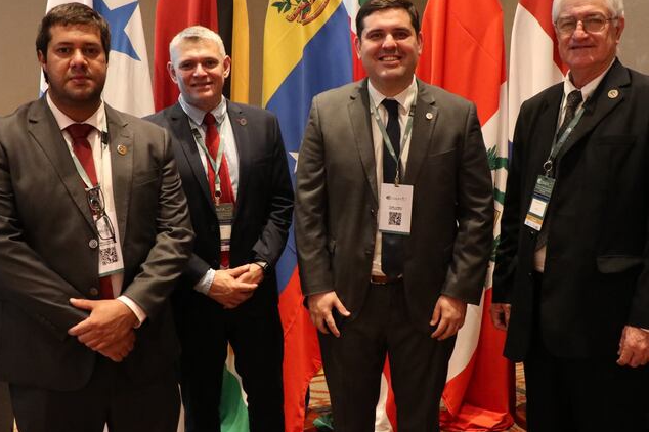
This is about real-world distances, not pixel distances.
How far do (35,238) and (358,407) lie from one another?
1146mm

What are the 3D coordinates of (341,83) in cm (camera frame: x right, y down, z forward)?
(8, -63, 303)

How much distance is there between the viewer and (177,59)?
226cm

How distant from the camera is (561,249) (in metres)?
1.83

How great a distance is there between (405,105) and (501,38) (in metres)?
1.34

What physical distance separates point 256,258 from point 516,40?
1.79m

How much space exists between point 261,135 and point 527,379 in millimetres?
1240

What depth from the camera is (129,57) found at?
2.78 meters

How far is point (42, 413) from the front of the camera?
1.70 meters

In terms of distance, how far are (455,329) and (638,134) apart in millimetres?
782

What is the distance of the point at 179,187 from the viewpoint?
1.92 meters

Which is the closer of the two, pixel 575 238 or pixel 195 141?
pixel 575 238

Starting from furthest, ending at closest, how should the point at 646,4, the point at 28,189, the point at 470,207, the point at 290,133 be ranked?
1. the point at 646,4
2. the point at 290,133
3. the point at 470,207
4. the point at 28,189

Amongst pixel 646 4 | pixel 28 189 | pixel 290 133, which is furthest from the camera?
pixel 646 4

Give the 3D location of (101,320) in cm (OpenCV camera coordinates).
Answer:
(-59, 28, 166)

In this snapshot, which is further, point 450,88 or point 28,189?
point 450,88

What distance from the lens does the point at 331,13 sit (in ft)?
9.88

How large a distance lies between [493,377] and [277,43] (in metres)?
2.02

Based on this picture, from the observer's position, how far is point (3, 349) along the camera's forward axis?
5.47ft

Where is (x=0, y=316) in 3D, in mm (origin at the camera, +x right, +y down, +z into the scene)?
(-872, 271, 1683)

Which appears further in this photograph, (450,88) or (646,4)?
(646,4)

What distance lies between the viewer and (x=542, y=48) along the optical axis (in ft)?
10.0

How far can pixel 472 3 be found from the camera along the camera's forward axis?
3101 mm
